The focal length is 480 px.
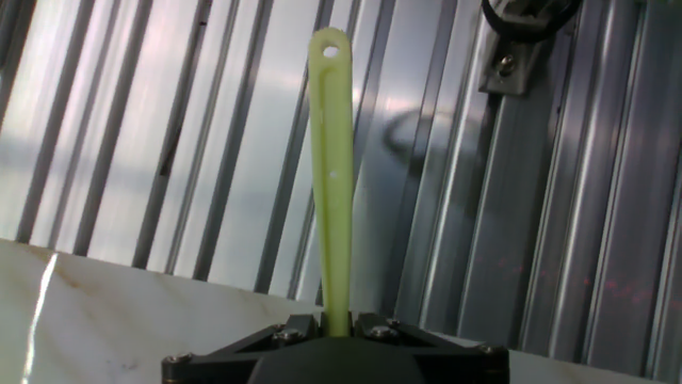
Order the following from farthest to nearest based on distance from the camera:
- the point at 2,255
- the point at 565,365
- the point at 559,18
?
the point at 2,255 > the point at 565,365 > the point at 559,18

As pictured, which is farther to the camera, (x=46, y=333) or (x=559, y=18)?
(x=46, y=333)

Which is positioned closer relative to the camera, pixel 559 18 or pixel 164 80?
pixel 559 18

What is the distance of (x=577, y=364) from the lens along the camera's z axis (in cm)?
29.0

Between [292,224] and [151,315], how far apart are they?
0.104 m

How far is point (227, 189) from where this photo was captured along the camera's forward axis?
31.2 centimetres

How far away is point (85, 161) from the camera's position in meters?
0.316

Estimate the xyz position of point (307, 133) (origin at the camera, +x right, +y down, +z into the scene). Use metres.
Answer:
(-0.024, -0.035, 0.311)

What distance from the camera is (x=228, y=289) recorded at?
302 millimetres

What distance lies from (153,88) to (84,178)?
7.4cm

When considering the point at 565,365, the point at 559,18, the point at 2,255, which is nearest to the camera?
the point at 559,18

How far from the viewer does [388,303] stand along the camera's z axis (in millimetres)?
300

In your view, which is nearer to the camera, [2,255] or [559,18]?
[559,18]

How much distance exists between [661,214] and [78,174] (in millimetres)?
369

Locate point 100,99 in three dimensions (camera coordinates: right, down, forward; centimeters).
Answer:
(-16.1, -5.8, 32.1)

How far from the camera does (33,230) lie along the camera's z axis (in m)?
0.313

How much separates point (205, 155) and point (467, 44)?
0.604ft

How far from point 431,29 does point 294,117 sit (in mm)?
106

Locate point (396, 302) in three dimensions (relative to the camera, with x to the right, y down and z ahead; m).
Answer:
(0.033, 0.071, 0.299)

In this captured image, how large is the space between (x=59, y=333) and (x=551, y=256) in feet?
1.021

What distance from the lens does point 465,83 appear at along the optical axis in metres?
0.310

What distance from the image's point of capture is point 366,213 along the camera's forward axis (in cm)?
30.5

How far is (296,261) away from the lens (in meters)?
0.304
